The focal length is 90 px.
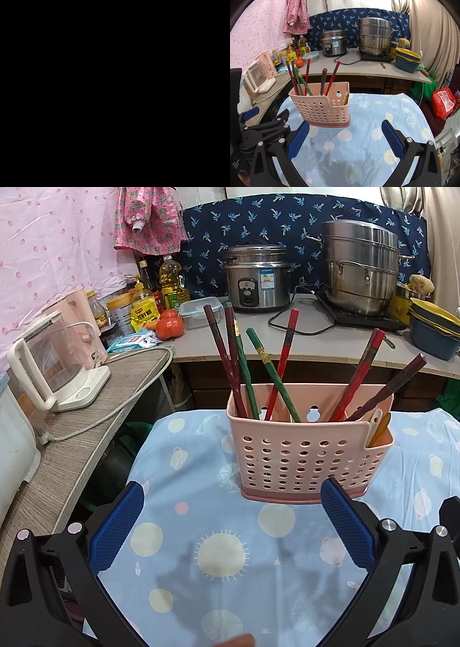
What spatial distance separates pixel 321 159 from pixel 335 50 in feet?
2.61

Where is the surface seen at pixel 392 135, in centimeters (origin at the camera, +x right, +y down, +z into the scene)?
(4.7, 3.9, 7.4)

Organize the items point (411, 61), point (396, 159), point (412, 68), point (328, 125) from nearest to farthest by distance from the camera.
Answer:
point (396, 159)
point (328, 125)
point (411, 61)
point (412, 68)

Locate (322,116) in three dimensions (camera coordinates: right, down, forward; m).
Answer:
(-0.075, 0.065, 0.275)

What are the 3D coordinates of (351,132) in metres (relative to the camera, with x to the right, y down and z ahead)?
(0.020, 0.122, 0.285)

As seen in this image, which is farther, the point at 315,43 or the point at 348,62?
the point at 315,43

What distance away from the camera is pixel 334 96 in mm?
295

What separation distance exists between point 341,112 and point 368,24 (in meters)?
0.62

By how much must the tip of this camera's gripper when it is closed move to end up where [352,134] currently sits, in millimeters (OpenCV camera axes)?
(20, 89, 152)

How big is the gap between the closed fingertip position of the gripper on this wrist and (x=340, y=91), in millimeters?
162

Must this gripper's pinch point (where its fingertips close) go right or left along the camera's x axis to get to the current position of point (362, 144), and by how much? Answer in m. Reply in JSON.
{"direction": "right", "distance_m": 0.054}

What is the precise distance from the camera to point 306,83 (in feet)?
0.86

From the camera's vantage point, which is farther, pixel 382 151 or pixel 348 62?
pixel 348 62

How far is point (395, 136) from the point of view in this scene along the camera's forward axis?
0.07 meters

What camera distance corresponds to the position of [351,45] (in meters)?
0.96

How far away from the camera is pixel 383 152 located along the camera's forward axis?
0.22 metres

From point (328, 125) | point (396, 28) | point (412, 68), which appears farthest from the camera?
point (396, 28)

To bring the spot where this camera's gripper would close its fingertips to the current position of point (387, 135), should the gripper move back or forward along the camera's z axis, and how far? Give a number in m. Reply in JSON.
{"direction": "back", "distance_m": 0.044}

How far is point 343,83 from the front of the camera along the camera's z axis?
263 millimetres

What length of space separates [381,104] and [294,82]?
34.4 cm

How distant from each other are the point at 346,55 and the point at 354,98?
0.58m

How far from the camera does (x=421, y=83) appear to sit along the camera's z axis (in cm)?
59.2

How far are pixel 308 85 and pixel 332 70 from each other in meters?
0.33

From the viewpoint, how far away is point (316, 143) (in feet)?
0.86

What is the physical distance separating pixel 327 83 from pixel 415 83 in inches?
30.72

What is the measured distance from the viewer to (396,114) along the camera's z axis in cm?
30.6

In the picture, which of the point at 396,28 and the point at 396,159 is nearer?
the point at 396,159
